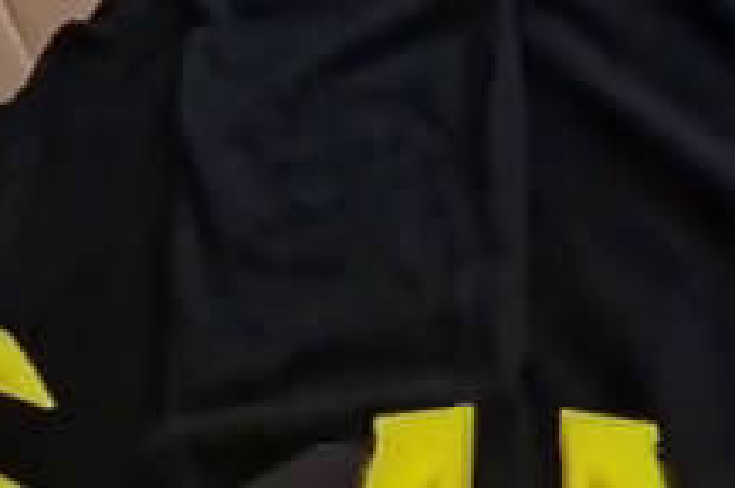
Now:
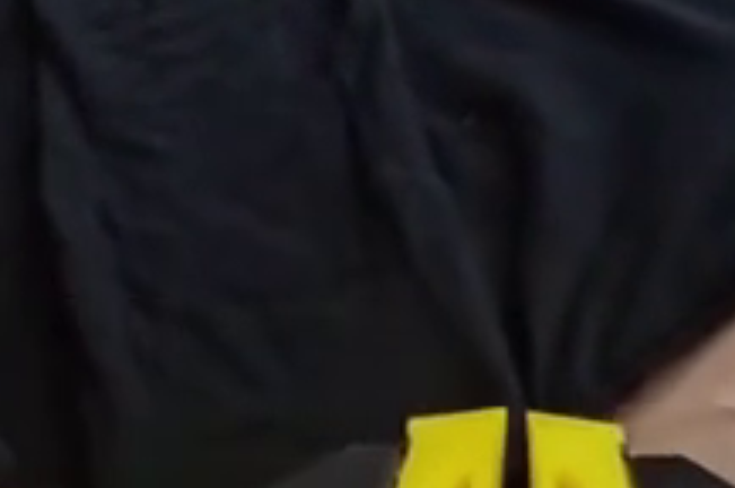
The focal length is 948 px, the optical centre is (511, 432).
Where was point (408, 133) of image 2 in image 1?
[519, 397]
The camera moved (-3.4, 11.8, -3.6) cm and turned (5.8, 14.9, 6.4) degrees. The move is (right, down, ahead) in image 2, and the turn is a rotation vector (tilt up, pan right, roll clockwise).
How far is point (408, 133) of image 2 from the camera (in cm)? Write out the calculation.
Same point in image 1: (519, 397)
Lens distortion: too large to triangulate
Depth ≈ 30.1 cm
